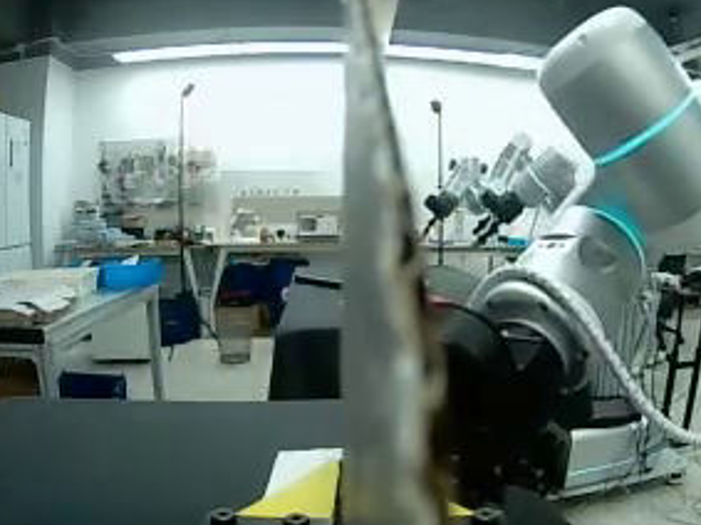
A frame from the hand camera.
Is pixel x=315, y=38 out past 220 centimeters from the camera?
A) Yes
B) No

A) Yes

Pixel x=80, y=87 from pixel x=221, y=471, distance?
A) 491 centimeters
B) 909 centimeters
C) 1683 centimeters
D) 266 centimeters

A) 491 centimeters

Any idea how far pixel x=315, y=38 is from pixel x=92, y=394?
A) 128 centimeters
B) 79 centimeters
C) 337 centimeters
D) 208 centimeters

C) 337 centimeters

Kindly provide the distance between pixel x=660, y=18 and pixel x=243, y=370.
A) 521 centimeters
B) 260 centimeters
C) 1043 centimeters

A) 521 centimeters

I need to know: is pixel x=221, y=471 over 36 centimeters from the camera?
A) Yes
B) No

A) Yes

Give me the depth of pixel x=92, y=394.
A) 204 centimeters
B) 374 centimeters
C) 111 centimeters

A) 204 centimeters

Between pixel x=80, y=87 and pixel x=243, y=370, which is at greater depth?
A) pixel x=80, y=87
B) pixel x=243, y=370

A) pixel x=80, y=87

For this image, determine the depth of pixel x=214, y=6.
A) 839 centimeters
B) 400 centimeters

B) 400 centimeters

